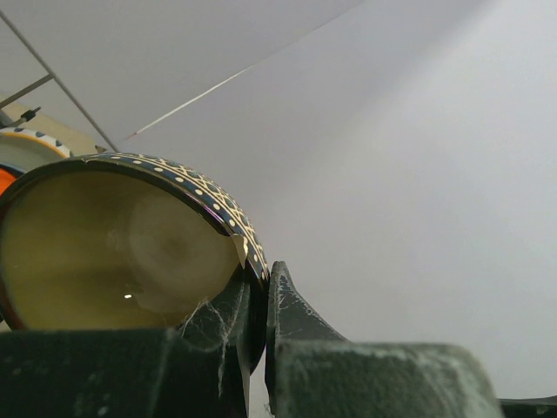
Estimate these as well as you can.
* **excess range of the point at x=502, y=89 relative to the point at x=154, y=300:** 0.43m
* **farther from lens, the point at x=422, y=151 or the point at x=291, y=289:** the point at x=422, y=151
* **the point at x=251, y=257 range from camera:** 0.11m
* **the point at x=305, y=315 depth (from camera):** 0.09m
